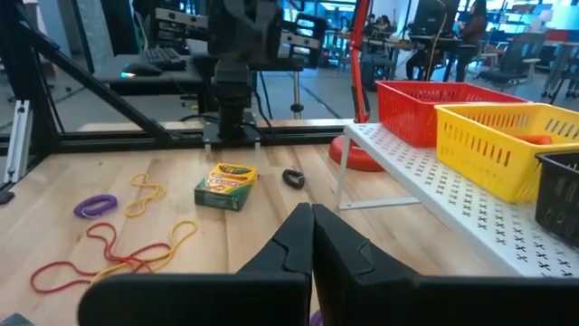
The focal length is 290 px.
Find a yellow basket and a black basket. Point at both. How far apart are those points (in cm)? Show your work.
Yellow basket: at (479, 148), depth: about 25.8 cm
Black basket: at (557, 202), depth: about 19.6 cm
Gap across the image: about 4.1 cm
Depth gap = 25.8 - 19.6 = 6.2 cm
Straight-line distance = sqrt(gap across the image^2 + depth gap^2) = sqrt(4.1^2 + 6.2^2) = 7.4 cm
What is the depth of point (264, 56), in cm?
29.7
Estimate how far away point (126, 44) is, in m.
4.729
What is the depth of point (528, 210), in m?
0.236
